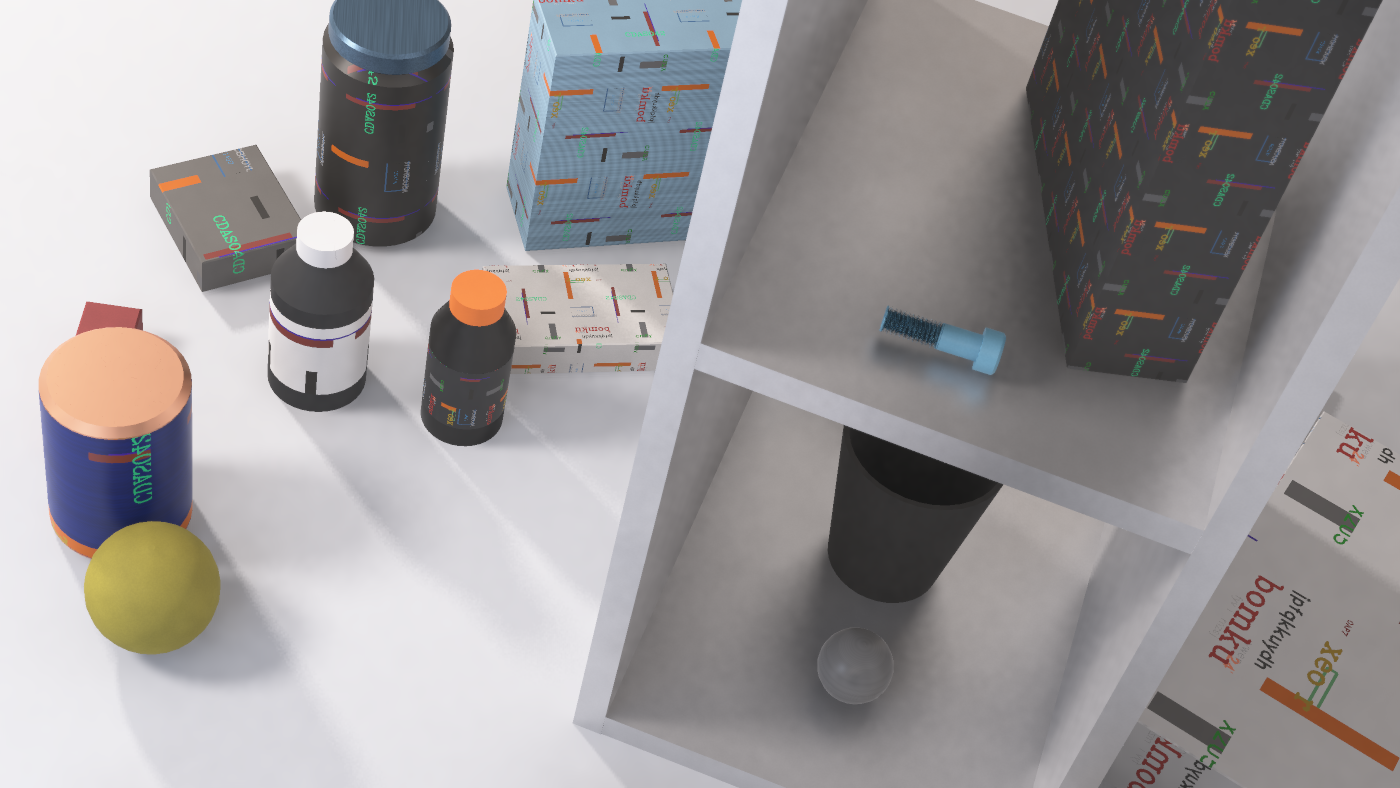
the box at (586, 316) z distance from camera = 126.6 cm
the ball at (152, 587) depth from viewpoint = 104.7 cm
sensor-to-cup at (893, 527) distance = 111.4 cm
